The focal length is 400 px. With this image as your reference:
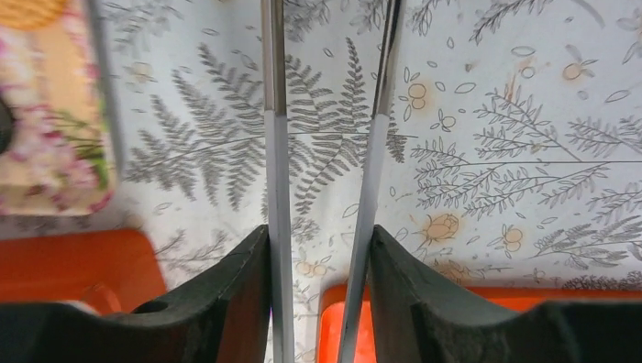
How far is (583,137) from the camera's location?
8.39 inches

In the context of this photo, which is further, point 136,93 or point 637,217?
point 637,217

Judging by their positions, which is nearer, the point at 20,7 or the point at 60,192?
the point at 20,7

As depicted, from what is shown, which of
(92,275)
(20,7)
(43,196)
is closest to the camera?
(20,7)

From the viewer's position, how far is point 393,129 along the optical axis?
0.695 feet

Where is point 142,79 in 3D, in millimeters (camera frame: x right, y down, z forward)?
(-91, -52, 202)

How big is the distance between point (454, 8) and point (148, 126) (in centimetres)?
16.6

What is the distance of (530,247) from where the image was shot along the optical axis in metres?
0.242

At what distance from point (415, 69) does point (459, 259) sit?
0.122 m

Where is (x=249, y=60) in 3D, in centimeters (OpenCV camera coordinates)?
(-3.6, -6.0, 19.8)

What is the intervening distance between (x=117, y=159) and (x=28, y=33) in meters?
0.072

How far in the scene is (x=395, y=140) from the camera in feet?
0.703

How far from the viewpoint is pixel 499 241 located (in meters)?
0.240

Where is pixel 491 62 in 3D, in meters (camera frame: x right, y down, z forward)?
(0.085, -0.059, 0.198)

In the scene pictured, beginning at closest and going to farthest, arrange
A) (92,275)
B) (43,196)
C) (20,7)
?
(20,7) < (92,275) < (43,196)

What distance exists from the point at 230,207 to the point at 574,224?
0.673ft

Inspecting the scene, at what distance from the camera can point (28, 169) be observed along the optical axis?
219 millimetres

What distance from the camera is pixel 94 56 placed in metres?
0.197

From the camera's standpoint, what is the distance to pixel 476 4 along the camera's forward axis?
0.612 ft

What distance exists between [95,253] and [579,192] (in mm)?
275

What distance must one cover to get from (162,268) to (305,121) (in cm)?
13.2

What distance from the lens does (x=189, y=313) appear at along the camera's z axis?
0.067 m

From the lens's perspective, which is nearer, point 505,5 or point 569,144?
point 505,5
